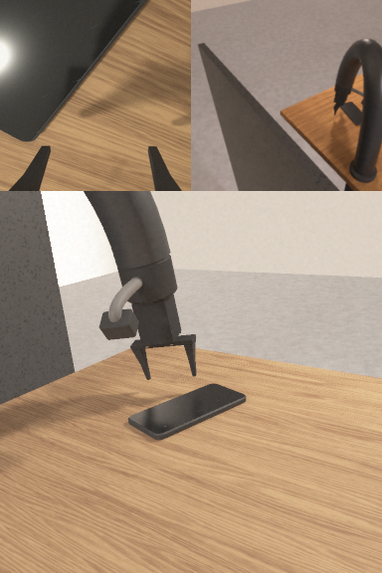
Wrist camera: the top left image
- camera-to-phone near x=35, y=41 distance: 12.0cm
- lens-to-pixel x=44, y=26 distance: 11.4cm
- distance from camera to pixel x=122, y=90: 13.7cm
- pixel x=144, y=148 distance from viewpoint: 16.2cm
